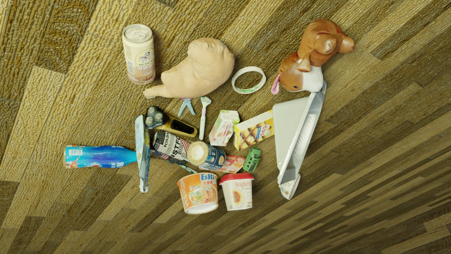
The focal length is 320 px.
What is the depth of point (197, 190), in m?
1.111
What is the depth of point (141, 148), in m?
0.810
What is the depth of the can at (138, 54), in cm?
65.8
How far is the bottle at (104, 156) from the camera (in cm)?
91.8
